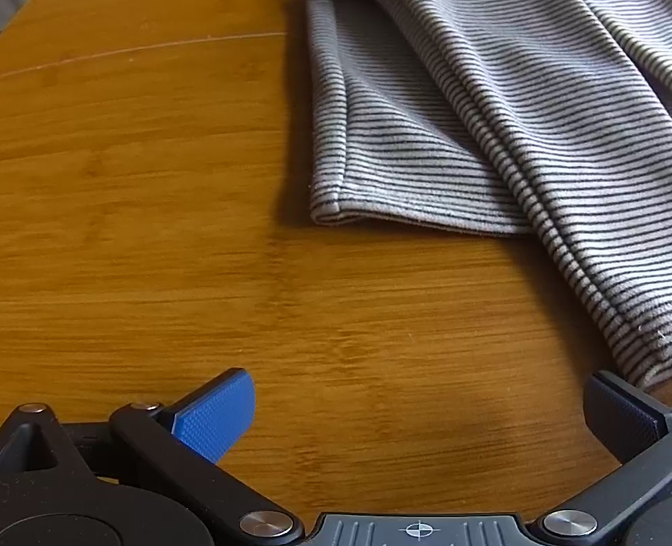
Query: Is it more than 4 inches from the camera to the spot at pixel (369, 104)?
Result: yes
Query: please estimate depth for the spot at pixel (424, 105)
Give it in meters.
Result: approx. 0.239 meters
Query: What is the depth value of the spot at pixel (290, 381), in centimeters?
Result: approx. 17.2 centimeters
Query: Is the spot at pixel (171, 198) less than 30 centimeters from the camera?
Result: yes
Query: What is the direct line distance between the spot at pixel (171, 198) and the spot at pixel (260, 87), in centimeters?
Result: approx. 8.2 centimeters
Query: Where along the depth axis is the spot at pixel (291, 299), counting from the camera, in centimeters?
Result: approx. 18.9 centimeters
